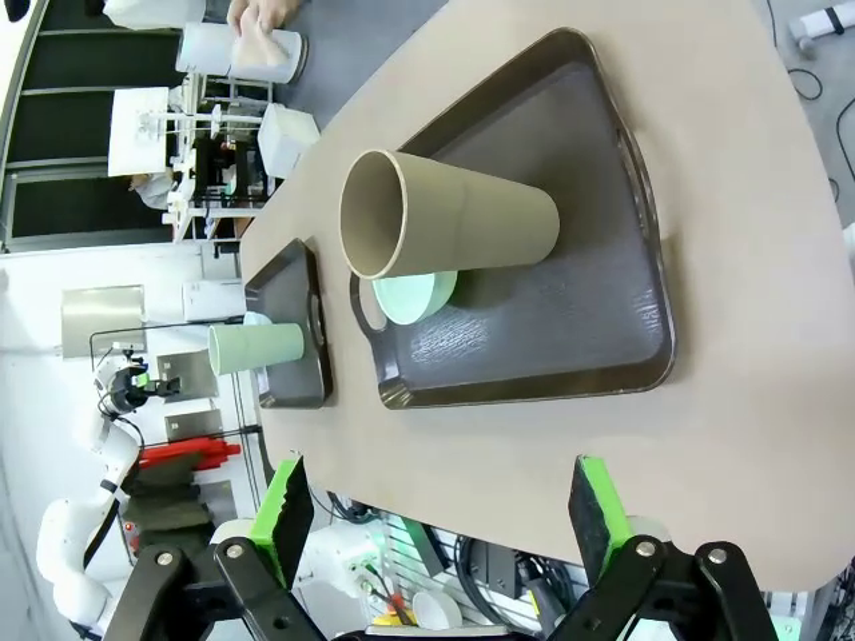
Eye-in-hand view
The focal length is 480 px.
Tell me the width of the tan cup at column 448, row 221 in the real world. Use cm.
7.1 centimeters.
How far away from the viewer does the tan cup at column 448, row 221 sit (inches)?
11.6 inches.
